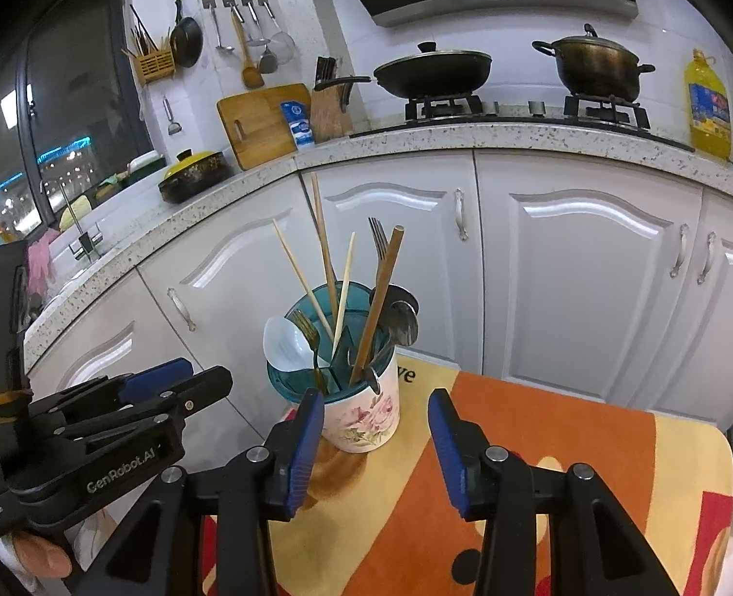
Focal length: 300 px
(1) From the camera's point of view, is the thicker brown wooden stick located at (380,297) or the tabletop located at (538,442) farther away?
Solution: the tabletop
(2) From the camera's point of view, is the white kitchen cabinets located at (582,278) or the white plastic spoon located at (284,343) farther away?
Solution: the white kitchen cabinets
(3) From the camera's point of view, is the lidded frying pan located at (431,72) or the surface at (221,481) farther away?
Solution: the lidded frying pan located at (431,72)
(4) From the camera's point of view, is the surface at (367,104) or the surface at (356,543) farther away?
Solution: the surface at (367,104)
